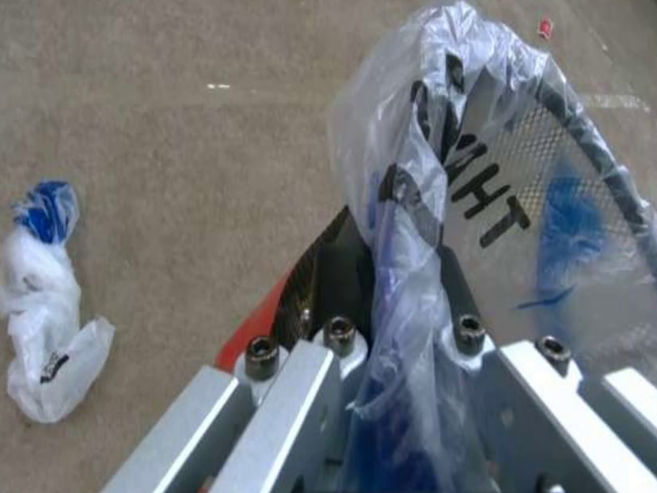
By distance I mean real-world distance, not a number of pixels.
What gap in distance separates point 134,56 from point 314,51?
0.966 feet

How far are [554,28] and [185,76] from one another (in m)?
1.143

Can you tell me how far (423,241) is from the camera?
0.104m

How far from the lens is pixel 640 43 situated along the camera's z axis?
4.656 feet

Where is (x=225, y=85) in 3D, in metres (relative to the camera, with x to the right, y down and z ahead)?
(-0.154, -0.182, 0.588)

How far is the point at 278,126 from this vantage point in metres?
0.589

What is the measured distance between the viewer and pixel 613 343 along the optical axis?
0.193 metres

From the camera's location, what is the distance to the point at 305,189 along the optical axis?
0.559 meters

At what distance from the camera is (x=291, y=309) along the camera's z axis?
11.1cm

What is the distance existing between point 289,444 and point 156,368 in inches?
14.80

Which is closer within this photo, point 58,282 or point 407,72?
point 407,72

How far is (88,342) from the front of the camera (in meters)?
0.353

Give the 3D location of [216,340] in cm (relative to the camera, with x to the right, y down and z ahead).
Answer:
(-12.2, 7.7, 43.0)

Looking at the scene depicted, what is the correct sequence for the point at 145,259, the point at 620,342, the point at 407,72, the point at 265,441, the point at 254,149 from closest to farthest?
1. the point at 265,441
2. the point at 407,72
3. the point at 620,342
4. the point at 145,259
5. the point at 254,149

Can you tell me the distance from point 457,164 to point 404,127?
7.4cm

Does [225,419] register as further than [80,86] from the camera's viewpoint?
No

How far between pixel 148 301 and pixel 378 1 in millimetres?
689

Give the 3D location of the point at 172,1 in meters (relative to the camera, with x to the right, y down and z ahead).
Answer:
(-0.247, -0.293, 0.620)

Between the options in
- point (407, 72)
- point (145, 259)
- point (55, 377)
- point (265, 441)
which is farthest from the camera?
point (145, 259)

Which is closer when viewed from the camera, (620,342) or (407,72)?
(407,72)

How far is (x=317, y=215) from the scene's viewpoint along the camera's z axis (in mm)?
547

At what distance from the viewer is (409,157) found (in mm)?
112

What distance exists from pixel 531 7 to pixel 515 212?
124.4cm
